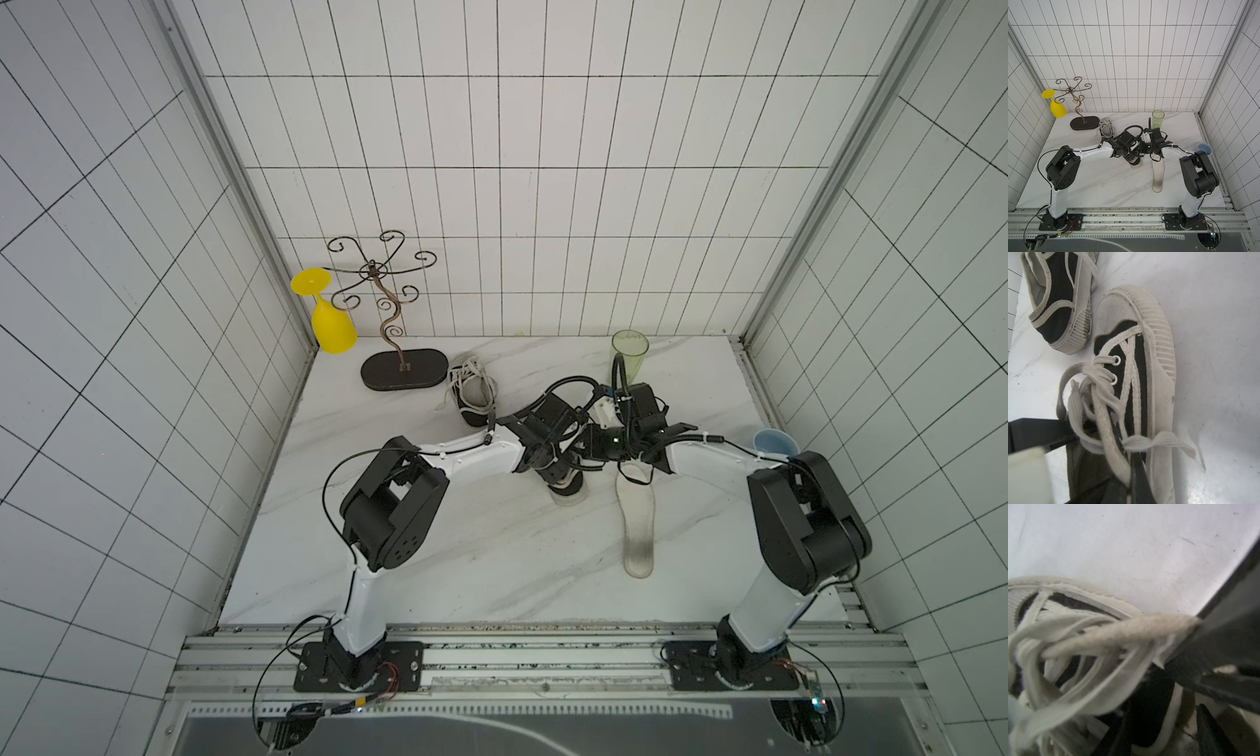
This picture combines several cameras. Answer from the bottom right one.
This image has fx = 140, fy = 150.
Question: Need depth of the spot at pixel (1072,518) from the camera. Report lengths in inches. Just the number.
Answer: 5.7

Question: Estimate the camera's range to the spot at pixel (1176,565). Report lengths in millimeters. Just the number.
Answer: 119

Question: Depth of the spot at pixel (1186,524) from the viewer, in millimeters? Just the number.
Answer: 119

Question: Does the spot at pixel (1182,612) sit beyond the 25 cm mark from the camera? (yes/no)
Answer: No.

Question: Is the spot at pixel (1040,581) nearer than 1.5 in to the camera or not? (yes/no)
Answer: No.

